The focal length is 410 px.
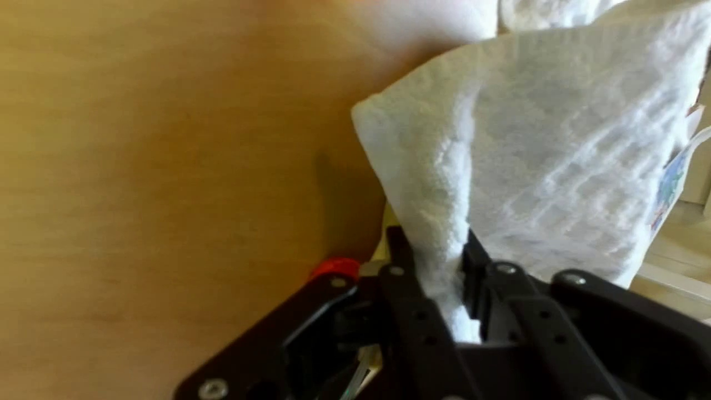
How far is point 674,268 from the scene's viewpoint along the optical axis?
1.07m

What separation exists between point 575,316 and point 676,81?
9.9 cm

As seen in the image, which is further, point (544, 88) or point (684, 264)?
point (684, 264)

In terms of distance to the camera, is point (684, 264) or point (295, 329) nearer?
point (295, 329)

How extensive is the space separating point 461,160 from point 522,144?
0.109 feet

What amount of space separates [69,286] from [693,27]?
0.730 feet

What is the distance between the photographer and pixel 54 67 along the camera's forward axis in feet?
0.35

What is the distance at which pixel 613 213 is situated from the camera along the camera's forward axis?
6.86 inches

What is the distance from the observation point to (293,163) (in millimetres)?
159

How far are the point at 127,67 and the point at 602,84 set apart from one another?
0.16 metres

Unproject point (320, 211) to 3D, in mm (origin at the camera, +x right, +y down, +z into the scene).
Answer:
(-16, 4, 173)

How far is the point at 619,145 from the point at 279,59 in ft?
0.44

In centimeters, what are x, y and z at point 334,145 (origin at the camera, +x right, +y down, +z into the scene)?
(-1.0, -2.3, 16.9)

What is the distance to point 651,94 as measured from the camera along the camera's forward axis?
15.0cm

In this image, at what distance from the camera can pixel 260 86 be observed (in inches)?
5.62

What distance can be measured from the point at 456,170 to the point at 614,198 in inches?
3.24

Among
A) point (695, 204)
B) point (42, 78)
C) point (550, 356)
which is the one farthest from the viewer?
point (695, 204)

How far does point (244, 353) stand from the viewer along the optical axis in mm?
91

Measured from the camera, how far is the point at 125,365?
139mm

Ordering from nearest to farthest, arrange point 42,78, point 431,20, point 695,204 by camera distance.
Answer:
1. point 42,78
2. point 431,20
3. point 695,204

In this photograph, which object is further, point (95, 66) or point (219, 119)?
point (219, 119)

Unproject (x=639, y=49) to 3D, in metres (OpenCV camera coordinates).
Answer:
(0.099, -0.054, 0.144)

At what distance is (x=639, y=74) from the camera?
147 millimetres
